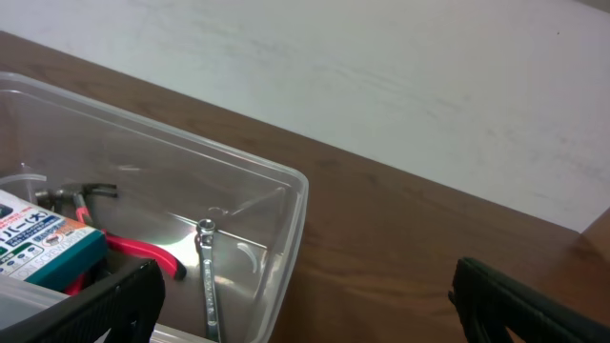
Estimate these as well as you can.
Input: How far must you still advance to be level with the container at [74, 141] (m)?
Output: Approximately 0.218 m
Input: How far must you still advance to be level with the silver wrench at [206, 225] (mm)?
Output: Approximately 209 mm
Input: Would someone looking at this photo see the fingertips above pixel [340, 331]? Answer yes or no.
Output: Yes
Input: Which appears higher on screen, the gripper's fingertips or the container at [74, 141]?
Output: The container at [74, 141]
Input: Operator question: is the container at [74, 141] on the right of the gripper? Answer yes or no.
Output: No
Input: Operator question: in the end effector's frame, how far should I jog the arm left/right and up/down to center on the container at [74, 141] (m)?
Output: 0.230 m left, then 0.030 m down
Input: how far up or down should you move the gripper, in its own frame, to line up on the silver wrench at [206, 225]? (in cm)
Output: 12.4 cm down
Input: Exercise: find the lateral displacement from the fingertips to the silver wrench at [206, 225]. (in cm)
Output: 10.6 cm left
